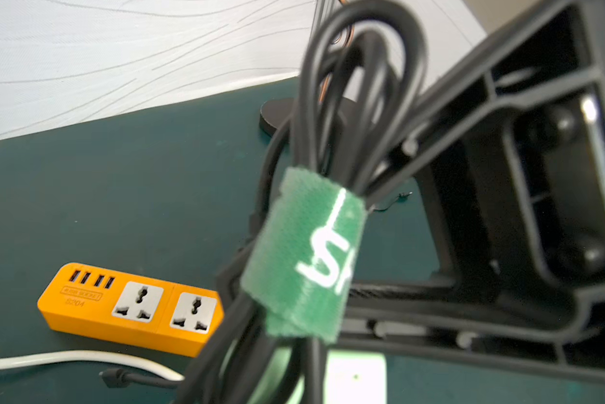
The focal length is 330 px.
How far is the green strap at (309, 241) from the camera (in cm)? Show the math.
True size: about 3.1 cm
Edge pixels: (280, 337), (328, 179)
Size in pixels = sqrt((328 - 280)^2 + (337 - 179)^2) = 165 px
Distance = focal length * true size / size in pixels = 330 * 3.1 / 165 = 6.2 cm
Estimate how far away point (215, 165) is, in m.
0.472
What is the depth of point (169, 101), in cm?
57.2
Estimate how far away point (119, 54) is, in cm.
47.2
